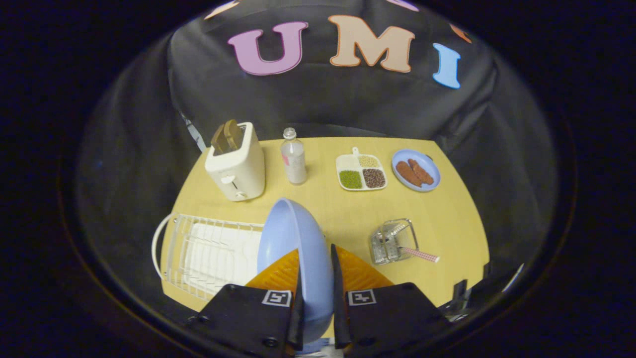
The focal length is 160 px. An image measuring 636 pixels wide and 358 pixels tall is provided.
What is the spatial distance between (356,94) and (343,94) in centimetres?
5.4

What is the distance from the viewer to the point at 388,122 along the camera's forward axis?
26.44 inches

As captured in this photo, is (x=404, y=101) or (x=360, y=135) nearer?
(x=404, y=101)

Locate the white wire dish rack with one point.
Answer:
(208, 253)

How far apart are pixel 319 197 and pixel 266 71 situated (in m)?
0.59

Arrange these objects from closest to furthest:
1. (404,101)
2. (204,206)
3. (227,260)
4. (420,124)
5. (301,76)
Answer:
(227,260) < (204,206) < (301,76) < (404,101) < (420,124)

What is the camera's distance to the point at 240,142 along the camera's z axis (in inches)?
16.09

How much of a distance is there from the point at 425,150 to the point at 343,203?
0.50 meters

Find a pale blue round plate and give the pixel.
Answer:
(293, 243)

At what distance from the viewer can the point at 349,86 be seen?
1.751 ft

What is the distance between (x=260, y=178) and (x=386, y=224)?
356mm

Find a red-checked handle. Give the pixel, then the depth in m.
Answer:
(422, 255), 0.230 m

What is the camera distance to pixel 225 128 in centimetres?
36.2

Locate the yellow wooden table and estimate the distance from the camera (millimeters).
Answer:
[447,223], 401 millimeters

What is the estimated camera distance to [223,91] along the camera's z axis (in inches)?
19.28

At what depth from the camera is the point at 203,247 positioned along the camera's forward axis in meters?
0.34

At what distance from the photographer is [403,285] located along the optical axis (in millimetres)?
64

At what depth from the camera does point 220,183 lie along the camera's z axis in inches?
14.11

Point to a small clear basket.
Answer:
[390,241]

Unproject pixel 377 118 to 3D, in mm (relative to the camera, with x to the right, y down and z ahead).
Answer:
(253, -352, 663)

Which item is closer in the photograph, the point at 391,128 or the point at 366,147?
the point at 366,147

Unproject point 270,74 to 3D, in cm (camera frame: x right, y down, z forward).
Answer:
(-20.4, -49.7, 47.2)
